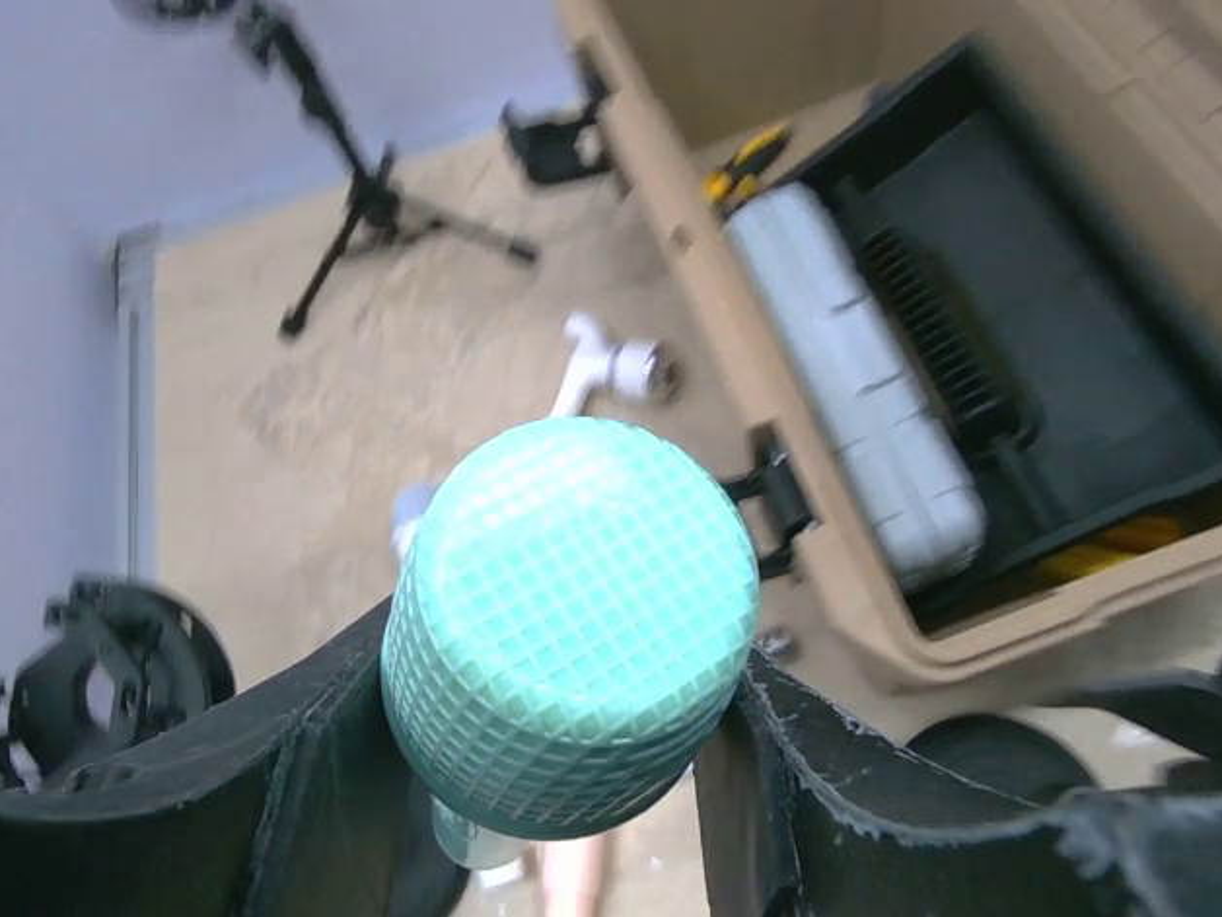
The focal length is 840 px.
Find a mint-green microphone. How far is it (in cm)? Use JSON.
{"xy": [571, 623], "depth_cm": 8.8}
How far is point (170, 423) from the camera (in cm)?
62.3
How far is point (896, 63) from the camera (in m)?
0.57
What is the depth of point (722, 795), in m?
0.10
